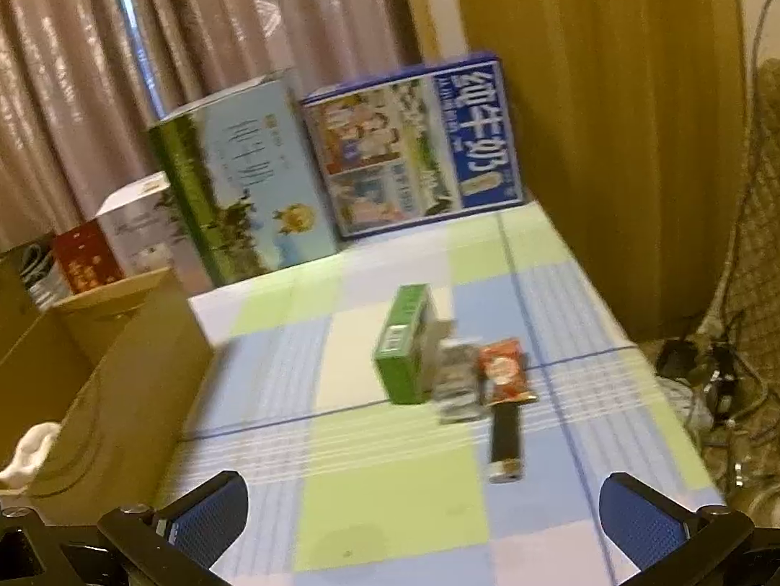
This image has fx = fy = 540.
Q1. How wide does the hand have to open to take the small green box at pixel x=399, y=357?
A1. ~1.6 inches.

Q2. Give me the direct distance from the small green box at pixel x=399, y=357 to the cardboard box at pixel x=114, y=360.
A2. ~10.4 inches.

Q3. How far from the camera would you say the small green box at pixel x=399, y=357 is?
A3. ~18.3 inches.

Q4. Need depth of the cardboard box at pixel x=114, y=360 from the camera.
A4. ~17.2 inches.

